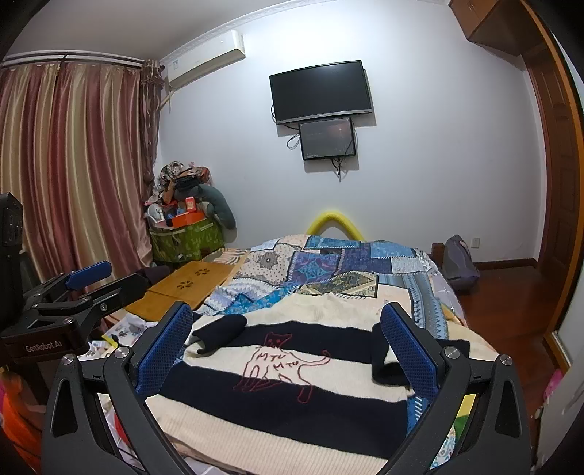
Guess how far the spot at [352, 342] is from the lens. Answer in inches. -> 15.6
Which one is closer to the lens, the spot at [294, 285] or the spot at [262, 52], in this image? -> spot at [294, 285]
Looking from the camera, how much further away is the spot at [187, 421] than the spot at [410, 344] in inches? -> 5.3
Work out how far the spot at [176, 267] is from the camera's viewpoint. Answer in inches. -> 70.6
